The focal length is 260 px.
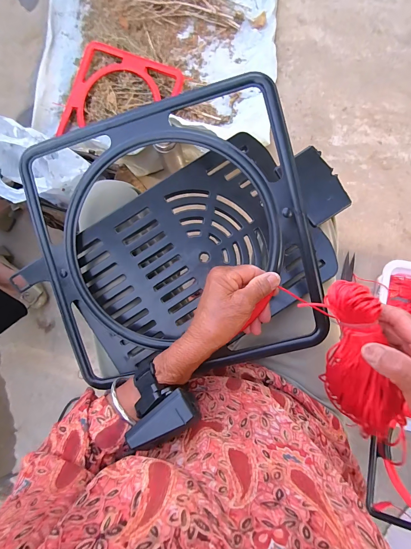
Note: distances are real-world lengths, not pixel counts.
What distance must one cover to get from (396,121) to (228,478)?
107.4 centimetres

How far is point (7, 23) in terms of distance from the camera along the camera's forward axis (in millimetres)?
908

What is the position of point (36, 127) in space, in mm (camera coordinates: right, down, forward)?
(-558, -487, 869)

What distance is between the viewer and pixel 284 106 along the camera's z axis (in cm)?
83.1

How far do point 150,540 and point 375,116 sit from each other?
3.632 ft

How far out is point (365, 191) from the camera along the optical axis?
81.1 cm

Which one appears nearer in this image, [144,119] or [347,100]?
[144,119]

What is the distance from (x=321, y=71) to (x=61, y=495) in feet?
3.843

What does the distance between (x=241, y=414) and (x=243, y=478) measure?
0.232ft

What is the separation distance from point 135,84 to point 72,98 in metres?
0.213

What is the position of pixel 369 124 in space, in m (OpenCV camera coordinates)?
(0.522, -0.475, 0.835)

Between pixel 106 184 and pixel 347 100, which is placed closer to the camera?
pixel 106 184

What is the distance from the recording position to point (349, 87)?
2.783 feet

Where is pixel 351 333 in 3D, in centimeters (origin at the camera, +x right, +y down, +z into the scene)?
(14.4, 5.8, 25.8)

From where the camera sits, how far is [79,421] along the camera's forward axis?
0.276m

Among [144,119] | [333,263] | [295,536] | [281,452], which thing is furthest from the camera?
[333,263]

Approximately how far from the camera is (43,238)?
1.098 ft

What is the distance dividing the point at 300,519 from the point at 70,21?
1.366m

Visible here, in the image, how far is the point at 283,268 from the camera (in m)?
0.355

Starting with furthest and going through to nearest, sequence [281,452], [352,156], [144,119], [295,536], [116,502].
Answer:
[352,156] > [144,119] > [281,452] > [116,502] > [295,536]

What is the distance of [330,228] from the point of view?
38.0 centimetres

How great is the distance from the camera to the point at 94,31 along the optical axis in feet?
2.860

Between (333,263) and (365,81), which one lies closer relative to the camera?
(333,263)
